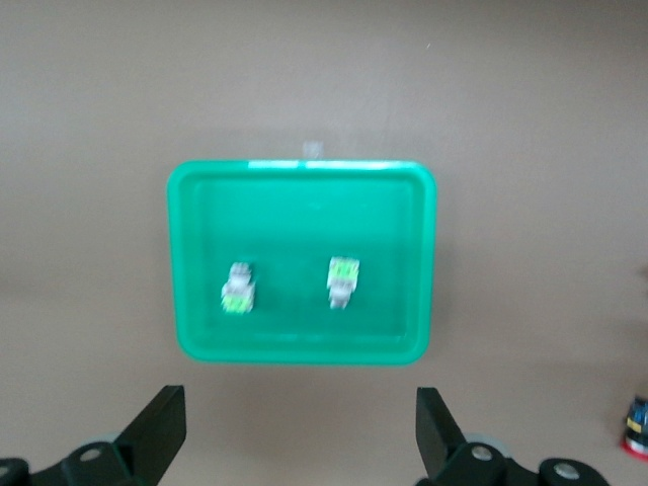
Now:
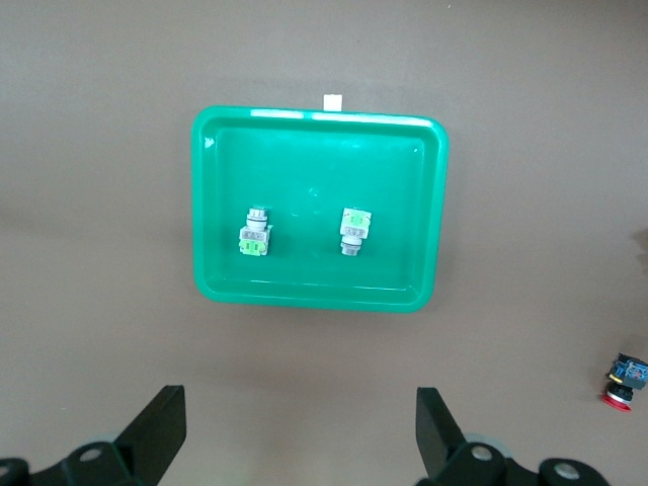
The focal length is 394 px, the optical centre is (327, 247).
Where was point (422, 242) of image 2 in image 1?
[415, 290]
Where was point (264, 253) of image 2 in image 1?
[250, 308]
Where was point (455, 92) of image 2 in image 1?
[439, 133]
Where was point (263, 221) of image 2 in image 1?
[247, 275]
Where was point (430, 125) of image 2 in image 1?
[416, 168]
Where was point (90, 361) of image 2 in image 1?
[72, 429]
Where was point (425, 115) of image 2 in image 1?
[411, 158]
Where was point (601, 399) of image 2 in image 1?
[621, 447]
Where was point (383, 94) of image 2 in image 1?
[365, 139]
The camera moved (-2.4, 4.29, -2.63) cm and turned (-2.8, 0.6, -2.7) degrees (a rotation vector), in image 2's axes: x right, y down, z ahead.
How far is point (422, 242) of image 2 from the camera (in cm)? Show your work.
In image 1: (415, 290)
Lens distortion: small
Without the rotation = (415, 290) rotated by (2.8, -0.6, 2.7) degrees = (409, 275)
Parallax in y = 275 - 242 = 33 px
Pixels from centre = 275 - 247 = 28 px
Depth = (focal length · move down - pixels from centre · move ahead) / parallax = (394 · 4.29 - 28 · (-2.63)) / 33 = (1690.26 - (-73.64)) / 33 = 1763.9 / 33 = 53.5 cm
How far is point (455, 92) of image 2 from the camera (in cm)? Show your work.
In image 1: (439, 133)
Lens distortion: small
Without the rotation = (439, 133) rotated by (2.8, -0.6, 2.7) degrees = (442, 118)
Parallax in y = 118 - 92 = 26 px
Pixels from centre = 118 - 247 = -129 px
Depth = (focal length · move down - pixels from centre · move ahead) / parallax = (394 · 4.29 - (-129) · (-2.63)) / 26 = (1690.26 - 339.27) / 26 = 1350.99 / 26 = 52.0 cm
